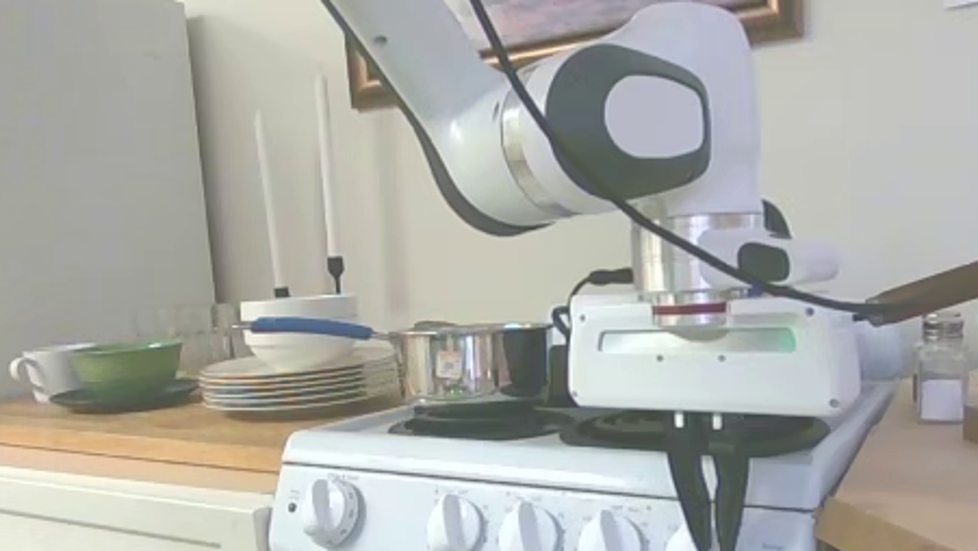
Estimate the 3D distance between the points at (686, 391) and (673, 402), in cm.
1.3
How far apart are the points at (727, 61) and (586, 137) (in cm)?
12.4
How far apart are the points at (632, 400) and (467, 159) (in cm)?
19.4
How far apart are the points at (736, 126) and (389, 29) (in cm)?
21.4
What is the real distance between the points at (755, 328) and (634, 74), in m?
0.172
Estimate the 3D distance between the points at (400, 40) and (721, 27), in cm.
19.2
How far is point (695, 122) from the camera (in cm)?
48.3
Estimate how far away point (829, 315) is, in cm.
49.6
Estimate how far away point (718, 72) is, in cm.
51.3
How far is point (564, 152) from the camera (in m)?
0.458
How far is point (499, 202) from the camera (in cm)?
52.9
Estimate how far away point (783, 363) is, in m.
0.520
